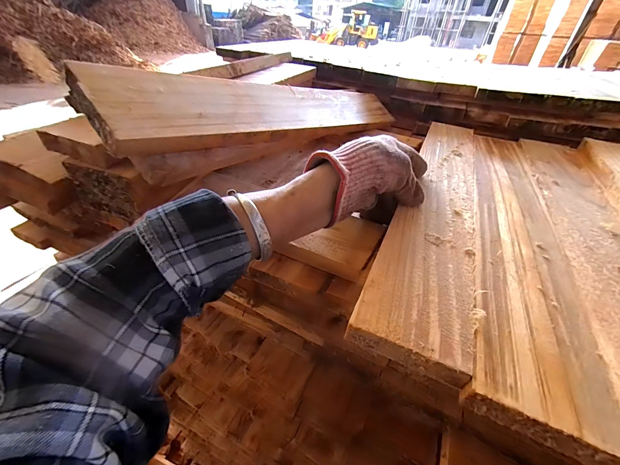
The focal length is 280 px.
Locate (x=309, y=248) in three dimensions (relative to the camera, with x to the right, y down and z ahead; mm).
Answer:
(0, 15, 258)

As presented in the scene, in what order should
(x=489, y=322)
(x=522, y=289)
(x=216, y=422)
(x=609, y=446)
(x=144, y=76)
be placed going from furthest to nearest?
(x=216, y=422) → (x=144, y=76) → (x=522, y=289) → (x=489, y=322) → (x=609, y=446)

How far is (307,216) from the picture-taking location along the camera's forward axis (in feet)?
0.743

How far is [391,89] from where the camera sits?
23.65 inches

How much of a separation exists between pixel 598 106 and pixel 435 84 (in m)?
0.261

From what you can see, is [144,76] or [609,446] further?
[144,76]

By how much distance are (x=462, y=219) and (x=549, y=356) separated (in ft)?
0.463

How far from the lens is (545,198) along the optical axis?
326 mm

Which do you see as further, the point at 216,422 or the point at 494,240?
the point at 216,422

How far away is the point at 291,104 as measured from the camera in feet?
1.181

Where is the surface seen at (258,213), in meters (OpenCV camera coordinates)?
(-0.038, -0.014, 0.205)

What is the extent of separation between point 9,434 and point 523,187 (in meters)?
0.463

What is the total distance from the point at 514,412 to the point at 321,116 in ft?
1.200

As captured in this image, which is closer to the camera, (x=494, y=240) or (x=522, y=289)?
(x=522, y=289)

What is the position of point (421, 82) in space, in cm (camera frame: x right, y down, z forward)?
(22.0, -29.6, 55.1)

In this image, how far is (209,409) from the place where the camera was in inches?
23.83

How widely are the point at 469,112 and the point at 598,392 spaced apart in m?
0.521

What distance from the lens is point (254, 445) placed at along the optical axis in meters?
0.565

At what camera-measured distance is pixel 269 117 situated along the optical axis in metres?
0.313

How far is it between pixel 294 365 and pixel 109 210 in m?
0.267

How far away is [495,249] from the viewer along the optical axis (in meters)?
0.245

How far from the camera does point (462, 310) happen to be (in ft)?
0.627

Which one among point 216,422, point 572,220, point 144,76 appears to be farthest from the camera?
point 216,422
